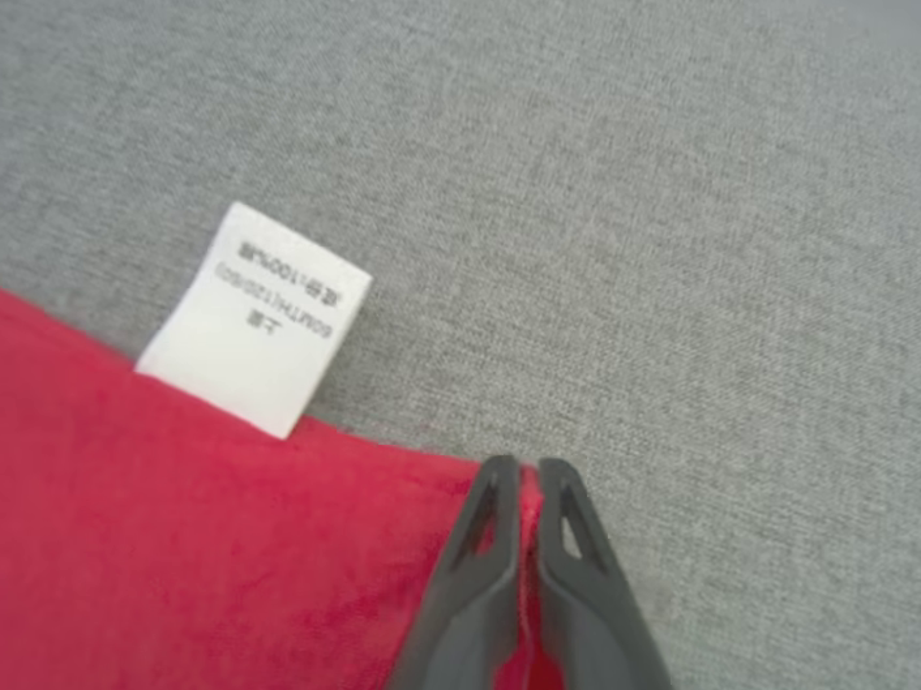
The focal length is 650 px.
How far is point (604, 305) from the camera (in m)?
0.137
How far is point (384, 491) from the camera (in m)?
0.113
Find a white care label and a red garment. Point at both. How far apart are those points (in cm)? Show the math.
White care label: at (245, 343), depth ≈ 10.9 cm
Red garment: at (42, 595), depth ≈ 10.1 cm
Offset across the image ≈ 5.0 cm
Depth offset = 10.9 - 10.1 = 0.8 cm
Total distance = √(offset across the image² + depth offset²) = √(5.0² + 0.8²) = 5.1 cm
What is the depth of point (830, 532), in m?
0.128
